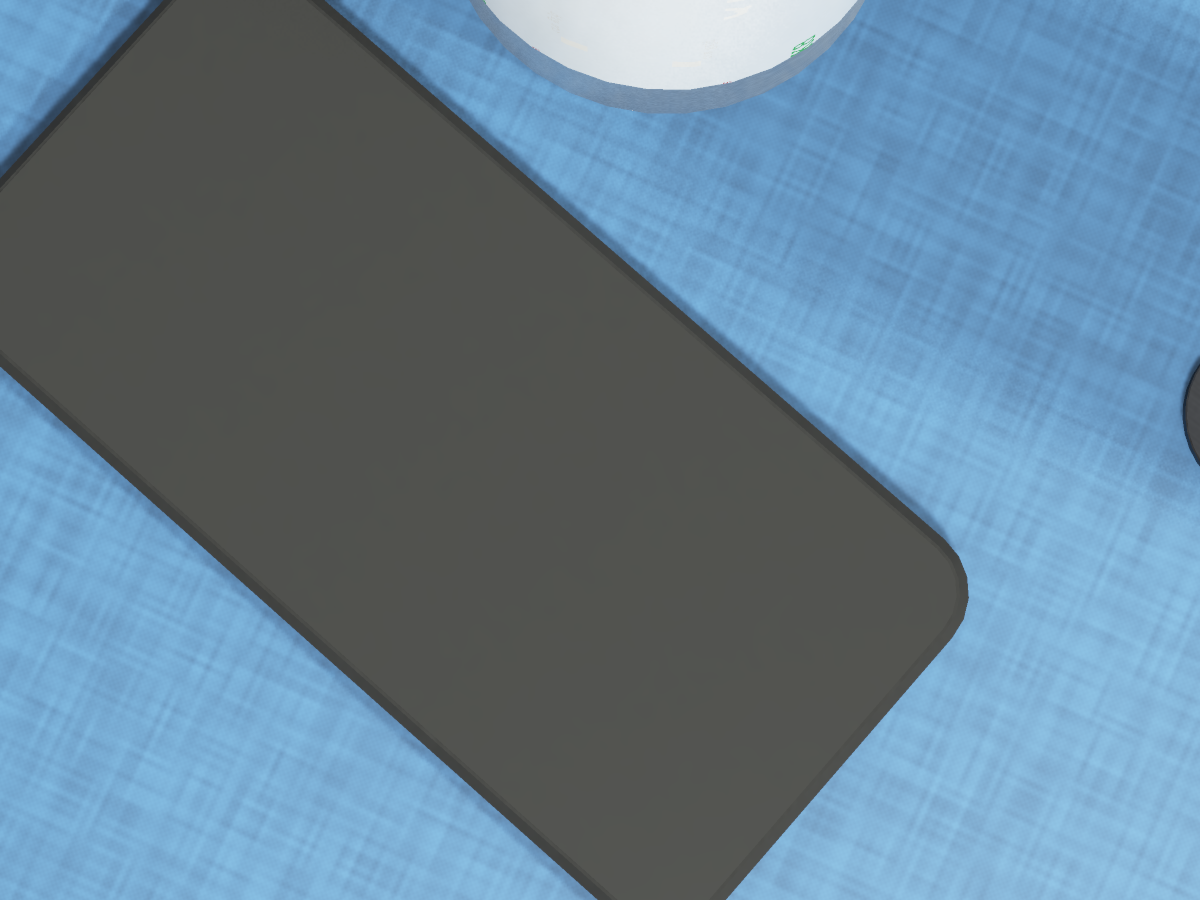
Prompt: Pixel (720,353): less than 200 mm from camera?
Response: No.

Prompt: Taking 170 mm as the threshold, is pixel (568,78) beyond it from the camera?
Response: Yes.

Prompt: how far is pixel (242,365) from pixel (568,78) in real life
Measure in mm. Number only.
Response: 63

